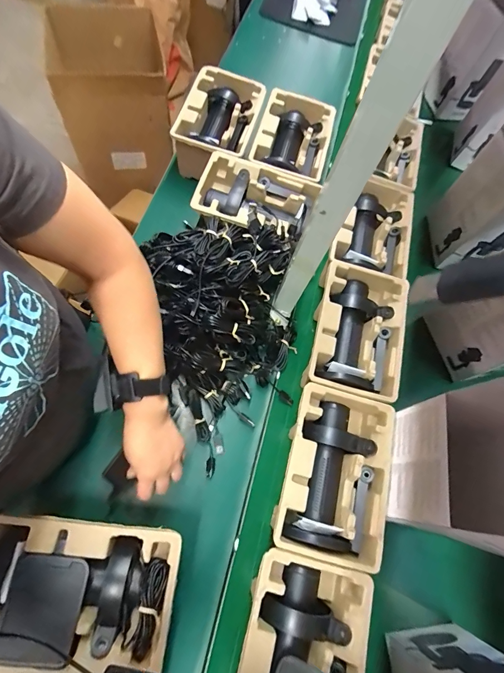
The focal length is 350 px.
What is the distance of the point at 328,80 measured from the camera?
42.18 inches

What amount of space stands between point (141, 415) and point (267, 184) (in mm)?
489

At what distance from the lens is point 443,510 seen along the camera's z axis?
0.38 metres

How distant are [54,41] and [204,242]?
4.786 feet

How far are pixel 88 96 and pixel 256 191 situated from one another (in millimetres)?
950

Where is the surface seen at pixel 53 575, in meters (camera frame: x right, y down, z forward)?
(-0.230, 0.278, 0.404)

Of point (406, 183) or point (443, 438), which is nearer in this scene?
point (443, 438)

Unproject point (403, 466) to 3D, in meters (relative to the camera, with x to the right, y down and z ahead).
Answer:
(0.208, 0.179, 0.479)

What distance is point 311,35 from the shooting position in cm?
105.0

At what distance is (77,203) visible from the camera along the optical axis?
1.050 feet

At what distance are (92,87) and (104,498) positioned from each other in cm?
129.0

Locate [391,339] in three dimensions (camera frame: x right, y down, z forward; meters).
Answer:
(0.235, 0.005, 0.584)

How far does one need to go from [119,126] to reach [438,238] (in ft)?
3.71

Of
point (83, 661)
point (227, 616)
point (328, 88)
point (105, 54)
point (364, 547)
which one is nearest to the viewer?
point (83, 661)

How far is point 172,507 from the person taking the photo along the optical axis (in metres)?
0.54

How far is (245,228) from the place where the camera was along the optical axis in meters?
0.60

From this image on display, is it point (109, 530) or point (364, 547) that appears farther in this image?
point (364, 547)

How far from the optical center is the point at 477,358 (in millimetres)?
612

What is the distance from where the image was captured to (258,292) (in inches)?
23.79

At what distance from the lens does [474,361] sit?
0.62m

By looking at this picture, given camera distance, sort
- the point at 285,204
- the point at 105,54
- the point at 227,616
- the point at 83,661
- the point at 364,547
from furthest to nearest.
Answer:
the point at 105,54, the point at 285,204, the point at 227,616, the point at 364,547, the point at 83,661

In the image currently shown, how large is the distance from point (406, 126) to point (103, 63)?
1.31 meters

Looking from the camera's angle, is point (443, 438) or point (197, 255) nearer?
point (443, 438)
